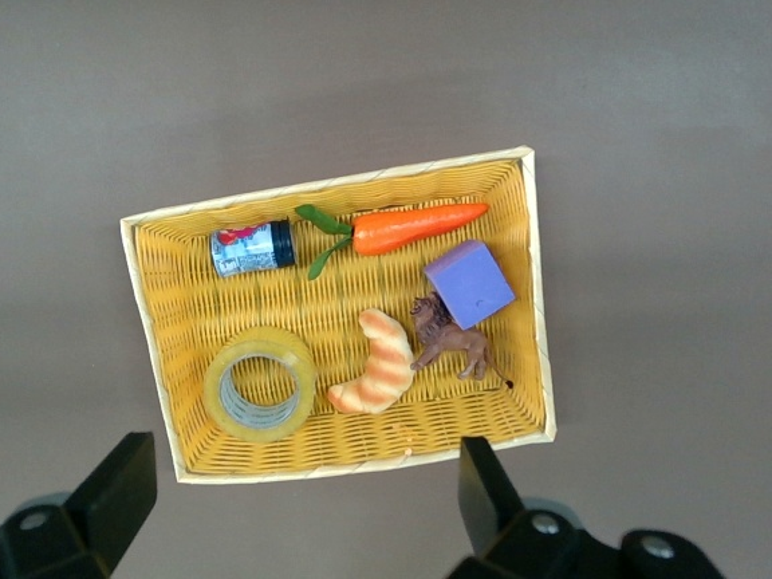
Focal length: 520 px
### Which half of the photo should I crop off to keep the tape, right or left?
right

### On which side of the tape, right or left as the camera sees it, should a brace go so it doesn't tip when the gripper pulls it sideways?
right

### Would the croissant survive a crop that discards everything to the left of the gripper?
yes

